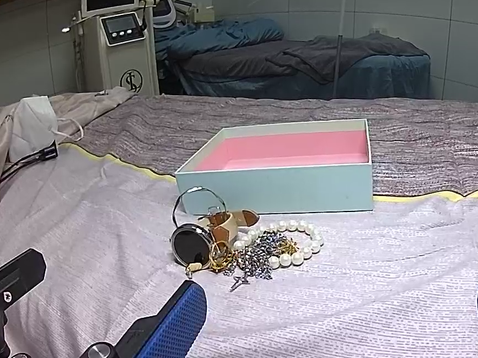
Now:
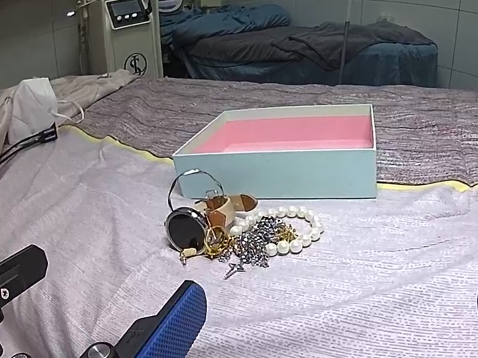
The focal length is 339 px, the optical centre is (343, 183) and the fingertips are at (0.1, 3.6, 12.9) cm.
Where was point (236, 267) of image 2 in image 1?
[241, 280]
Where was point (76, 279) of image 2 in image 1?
[84, 294]
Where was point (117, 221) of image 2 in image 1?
[122, 238]
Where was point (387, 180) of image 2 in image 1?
[383, 192]
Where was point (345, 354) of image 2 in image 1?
out of view
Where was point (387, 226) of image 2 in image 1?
[384, 237]
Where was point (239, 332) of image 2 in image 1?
[247, 341]
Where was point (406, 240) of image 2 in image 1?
[403, 250]
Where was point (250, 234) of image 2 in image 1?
[252, 248]
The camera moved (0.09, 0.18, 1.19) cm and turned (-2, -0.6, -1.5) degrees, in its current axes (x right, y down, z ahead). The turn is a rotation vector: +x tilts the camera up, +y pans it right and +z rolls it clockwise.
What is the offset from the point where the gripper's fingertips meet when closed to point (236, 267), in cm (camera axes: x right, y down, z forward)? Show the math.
In image 1: (241, 280)
Lens distortion: small
Corrected for the turn = (241, 280) rotated by (2, 0.6, 1.5) degrees = (243, 264)
Disparity in x = 243 - 236 = 7 px, too small to triangulate
Estimated depth ≈ 23.2 cm
Right of the camera ≈ -7.8 cm
Down from the camera ≈ 6.1 cm
Offset = (right, down, depth) - fingertips = (-7.8, 6.1, 23.2) - (0.1, 3.6, 12.9) = (-7.9, 2.5, 10.3) cm
Is that point where the fingertips would close? no
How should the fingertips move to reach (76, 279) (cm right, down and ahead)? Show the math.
In image 1: (84, 294)
Lens distortion: too large to triangulate
Estimated depth ≈ 20.5 cm
Right of the camera ≈ -22.0 cm
Down from the camera ≈ 7.9 cm
Offset = (right, down, depth) - fingertips = (-22.0, 7.9, 20.5) - (0.1, 3.6, 12.9) = (-22.1, 4.3, 7.6) cm
Is that point where the fingertips would close? no
